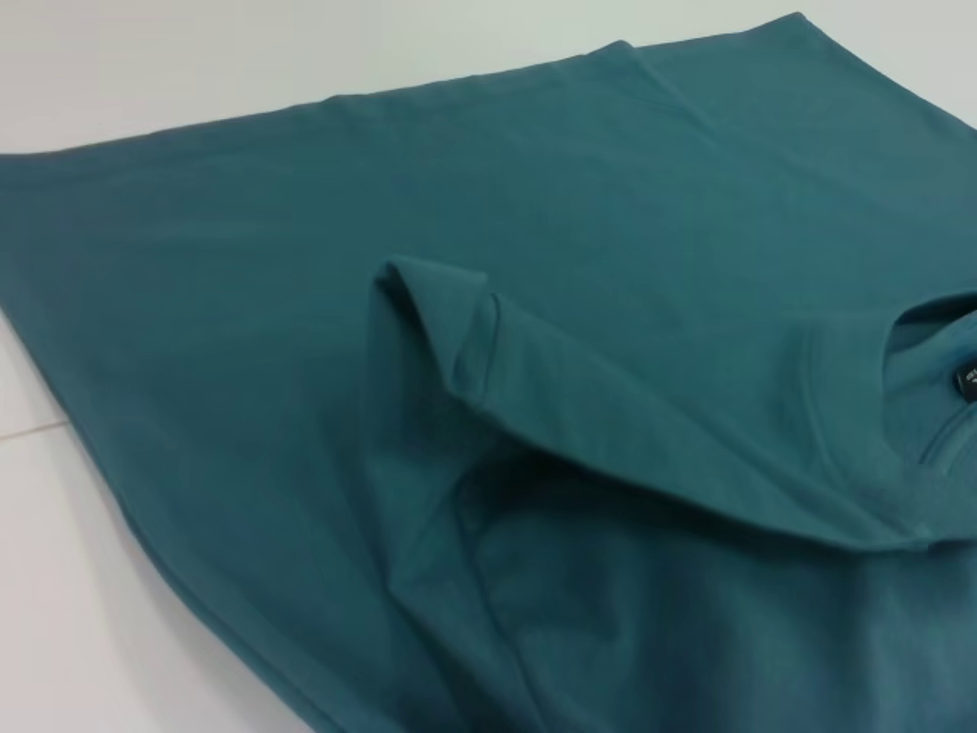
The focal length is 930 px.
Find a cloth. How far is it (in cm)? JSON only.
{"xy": [504, 519], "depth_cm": 29.0}
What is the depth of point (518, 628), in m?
0.262
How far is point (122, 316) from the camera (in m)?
0.335
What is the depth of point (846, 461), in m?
0.326
